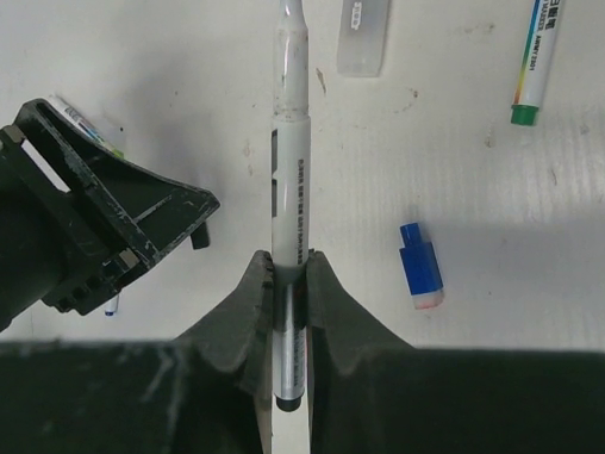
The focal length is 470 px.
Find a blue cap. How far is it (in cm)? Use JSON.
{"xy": [418, 255], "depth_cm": 21.5}
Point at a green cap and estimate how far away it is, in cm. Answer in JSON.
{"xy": [524, 114], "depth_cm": 18.8}
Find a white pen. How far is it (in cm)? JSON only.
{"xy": [291, 124], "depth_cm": 11.2}
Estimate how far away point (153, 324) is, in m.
0.364
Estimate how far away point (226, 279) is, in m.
0.311
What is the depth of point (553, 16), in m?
0.180
